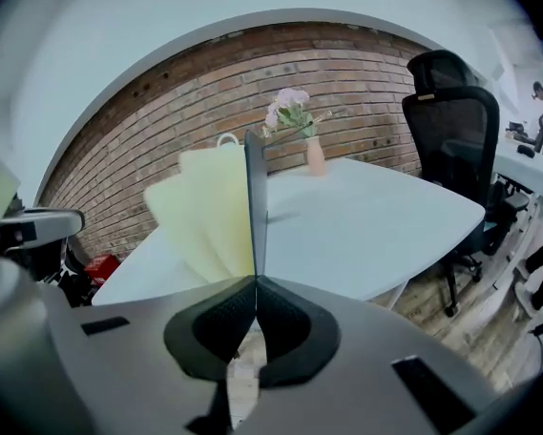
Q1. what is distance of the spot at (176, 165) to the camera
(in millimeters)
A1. 583 millimeters

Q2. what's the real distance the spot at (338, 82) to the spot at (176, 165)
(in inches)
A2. 34.6 inches

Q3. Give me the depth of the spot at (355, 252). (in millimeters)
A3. 172 millimeters

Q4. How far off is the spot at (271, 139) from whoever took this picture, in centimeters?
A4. 58.5 centimeters

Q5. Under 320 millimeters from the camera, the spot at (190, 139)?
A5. nope

